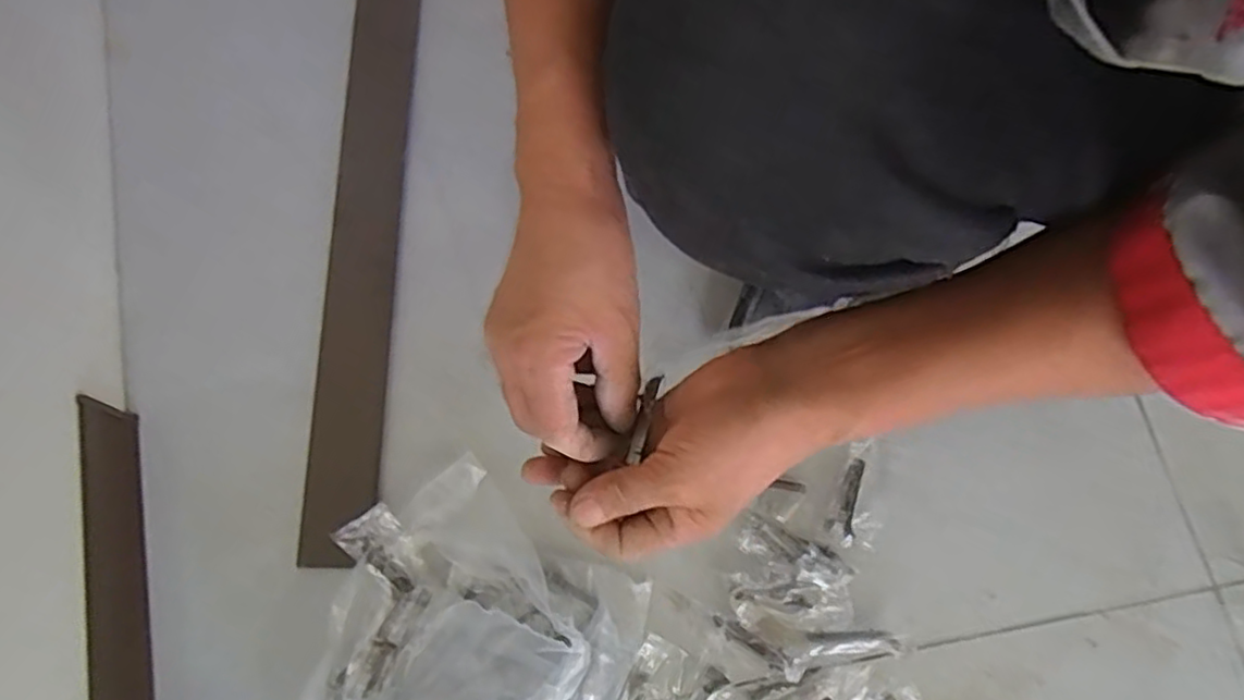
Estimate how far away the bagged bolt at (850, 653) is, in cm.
48.7
